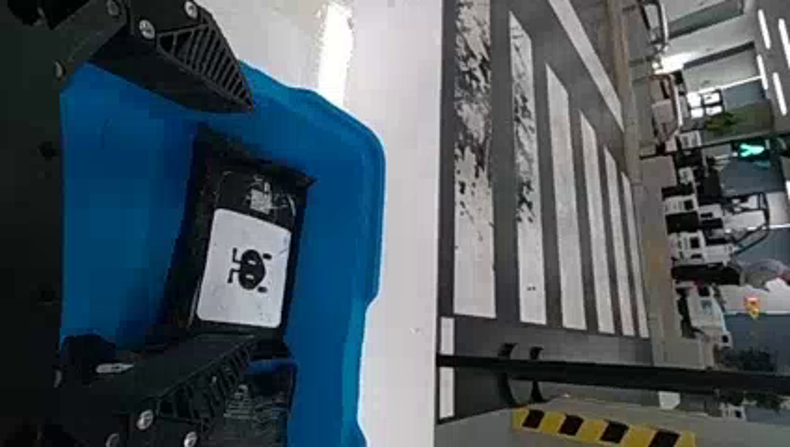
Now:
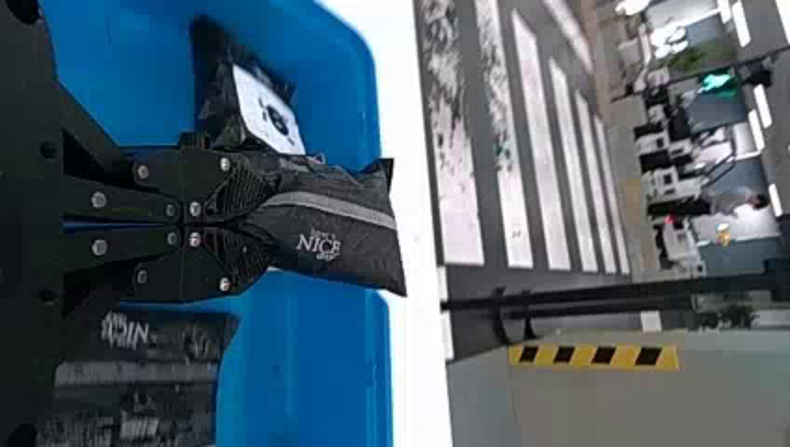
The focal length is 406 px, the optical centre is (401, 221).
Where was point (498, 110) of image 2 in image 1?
[524, 161]
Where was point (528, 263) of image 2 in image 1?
[541, 320]
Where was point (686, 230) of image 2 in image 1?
[712, 297]
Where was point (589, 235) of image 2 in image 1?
[608, 294]
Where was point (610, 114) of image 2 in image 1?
[638, 172]
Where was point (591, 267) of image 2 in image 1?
[608, 328]
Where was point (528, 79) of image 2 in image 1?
[557, 131]
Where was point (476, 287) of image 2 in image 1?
[484, 342]
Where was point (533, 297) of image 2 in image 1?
[542, 363]
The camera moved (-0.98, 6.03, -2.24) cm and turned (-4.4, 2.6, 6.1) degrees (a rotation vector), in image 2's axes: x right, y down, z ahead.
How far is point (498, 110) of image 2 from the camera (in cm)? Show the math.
Match in image 1: (524, 161)
Lens distortion: small
With the camera's turn undone = (524, 161) rotated by (4.4, -2.6, -6.1) degrees = (497, 118)
Parallax in y = 118 - 110 = 8 px, too small to triangulate
Estimated depth ≈ 274.5 cm
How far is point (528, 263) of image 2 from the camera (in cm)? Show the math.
Match in image 1: (541, 320)
Lens distortion: small
With the camera's turn undone = (541, 320) rotated by (4.4, -2.6, -6.1) degrees = (527, 272)
Parallax in y = 272 - 263 = 9 px, too small to triangulate
Estimated depth ≈ 267.9 cm
